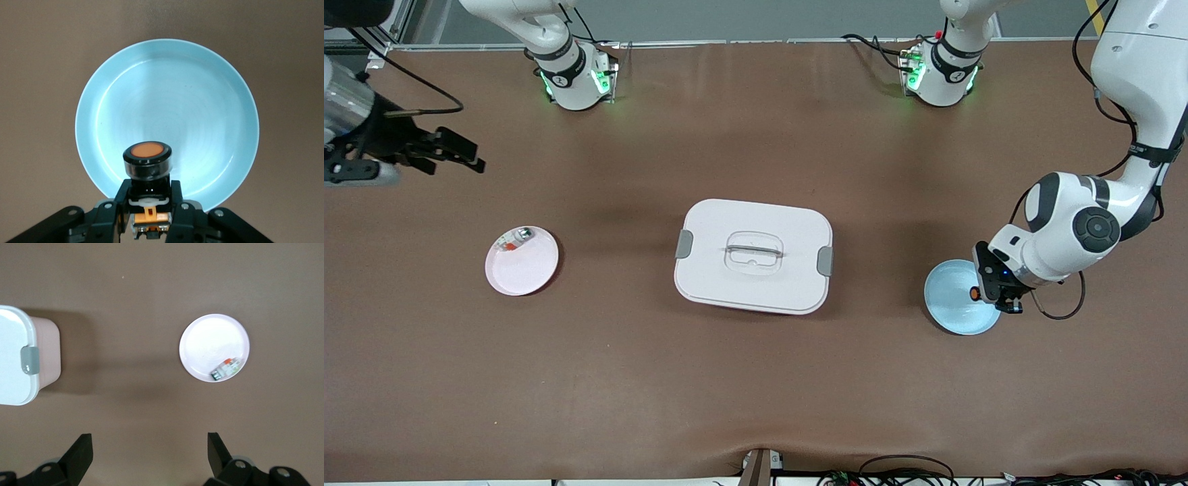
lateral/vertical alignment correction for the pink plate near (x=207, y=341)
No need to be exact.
14 cm to the right, then 8 cm up.
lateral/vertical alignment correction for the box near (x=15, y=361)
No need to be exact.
33 cm to the left, then 3 cm up.
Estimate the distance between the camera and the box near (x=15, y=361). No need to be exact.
45 cm.
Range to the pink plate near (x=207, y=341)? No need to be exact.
54 cm.
